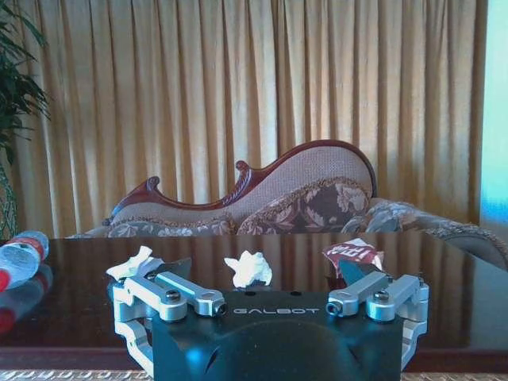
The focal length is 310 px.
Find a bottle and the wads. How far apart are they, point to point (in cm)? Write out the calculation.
Bottle: at (20, 250), depth ≈ 50.3 cm
Wads: at (248, 269), depth ≈ 46.1 cm
Difference in the image plane ≈ 37.4 cm
Depth difference = 50.3 - 46.1 = 4.2 cm
Distance = √(difference in the image plane² + depth difference²) = √(37.4² + 4.2²) = 37.6 cm
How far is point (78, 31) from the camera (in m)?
2.392
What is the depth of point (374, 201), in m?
1.696
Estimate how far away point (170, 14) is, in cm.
235.2
